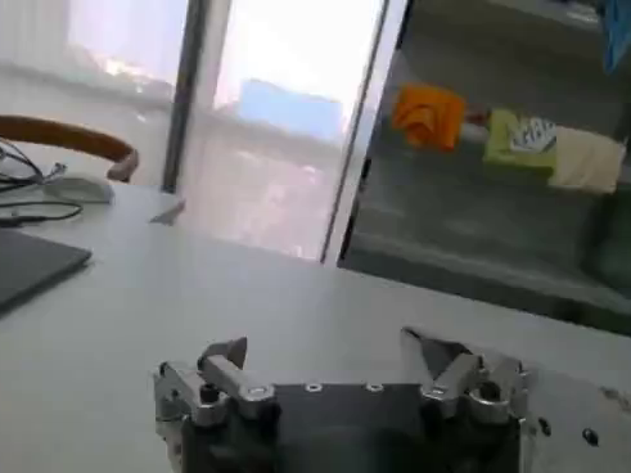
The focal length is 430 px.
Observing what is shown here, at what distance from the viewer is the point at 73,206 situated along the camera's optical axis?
61.0cm

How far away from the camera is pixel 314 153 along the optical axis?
1712 millimetres

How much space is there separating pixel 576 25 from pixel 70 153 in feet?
5.839

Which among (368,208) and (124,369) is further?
(368,208)

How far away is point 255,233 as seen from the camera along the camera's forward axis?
1.805 meters

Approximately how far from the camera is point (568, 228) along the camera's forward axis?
156.1 centimetres

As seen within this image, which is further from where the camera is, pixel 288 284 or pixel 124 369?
pixel 288 284

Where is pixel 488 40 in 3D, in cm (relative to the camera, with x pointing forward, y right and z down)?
(140.9, 57.4, -64.8)

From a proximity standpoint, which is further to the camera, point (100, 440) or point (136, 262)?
point (136, 262)

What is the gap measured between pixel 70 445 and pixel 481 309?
0.557 m

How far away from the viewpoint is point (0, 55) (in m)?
1.666

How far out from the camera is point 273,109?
169.2cm

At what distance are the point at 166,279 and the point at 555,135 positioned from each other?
1094 mm

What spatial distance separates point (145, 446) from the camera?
24.2 centimetres

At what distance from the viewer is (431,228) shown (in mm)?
1490

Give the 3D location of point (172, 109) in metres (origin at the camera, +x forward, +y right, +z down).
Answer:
(1.701, -0.574, -0.509)

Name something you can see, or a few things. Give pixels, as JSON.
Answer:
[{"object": "shirt", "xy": [618, 431]}]

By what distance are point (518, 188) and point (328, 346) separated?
1.358 metres
